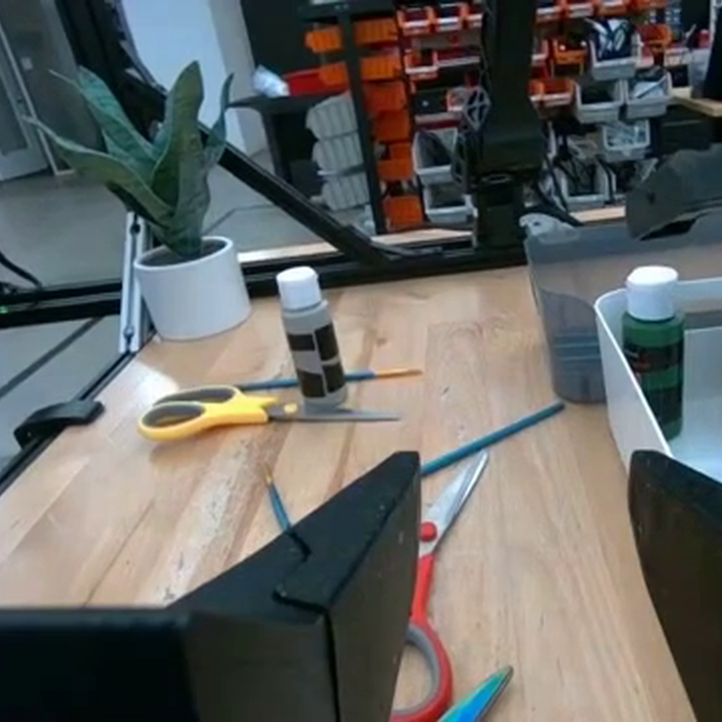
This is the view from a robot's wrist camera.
### Suppose this photo were printed on window glass so it reads correctly from indoors. Seen from outdoors, is the yellow scissors to the right or left of the white cap at (x=650, y=281)?
Right

### Would the white cap at (x=650, y=281) sit on the right once the photo is rotated through 180 degrees?
No

### Should someone who says the yellow scissors appears right of the gripper in the wrist camera view be corrected?
Yes

### If you scatter-plot the objects' pixel coordinates on matplotlib's default y-up axes without inverting them, which of the yellow scissors or the white cap at (x=650, y=281) is plotted lower?
The white cap

### Turn the image upside down: which of the white cap at (x=650, y=281) or the yellow scissors would now appear higher?
The yellow scissors

